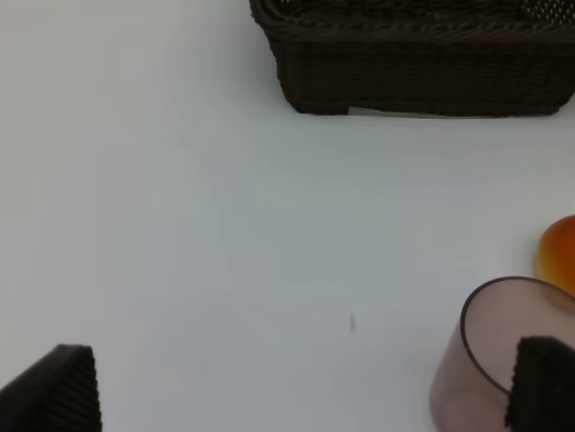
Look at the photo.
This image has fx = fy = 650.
Prompt: Point to the cup.
Response: <484, 372>

